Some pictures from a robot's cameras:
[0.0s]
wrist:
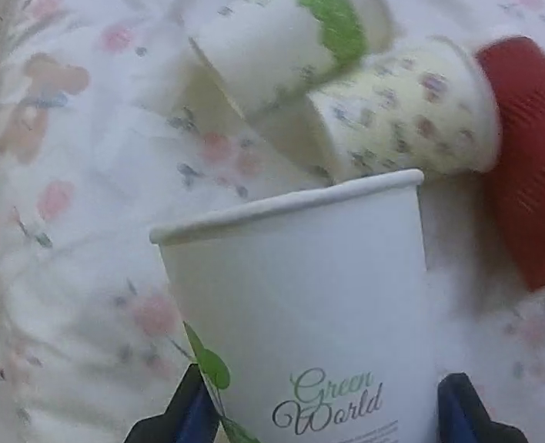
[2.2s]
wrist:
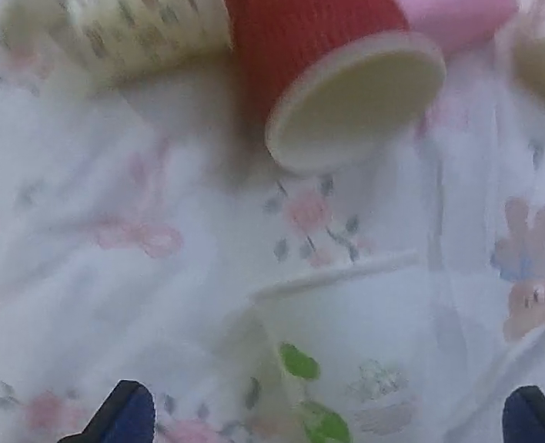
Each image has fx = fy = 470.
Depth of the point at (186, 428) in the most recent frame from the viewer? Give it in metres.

0.188

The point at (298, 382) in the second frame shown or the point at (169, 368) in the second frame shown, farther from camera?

point at (169, 368) in the second frame shown

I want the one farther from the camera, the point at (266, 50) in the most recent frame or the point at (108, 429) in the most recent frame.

point at (266, 50) in the most recent frame

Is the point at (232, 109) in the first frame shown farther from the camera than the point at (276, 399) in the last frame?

yes

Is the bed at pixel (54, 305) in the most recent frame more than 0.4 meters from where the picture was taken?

no

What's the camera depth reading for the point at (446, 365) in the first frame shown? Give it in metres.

0.212

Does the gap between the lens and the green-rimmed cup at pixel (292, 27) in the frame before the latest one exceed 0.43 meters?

no

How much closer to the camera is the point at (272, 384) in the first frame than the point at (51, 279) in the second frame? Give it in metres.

0.122

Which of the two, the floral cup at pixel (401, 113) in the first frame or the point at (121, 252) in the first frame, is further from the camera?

point at (121, 252) in the first frame

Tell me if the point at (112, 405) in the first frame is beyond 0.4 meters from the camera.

no

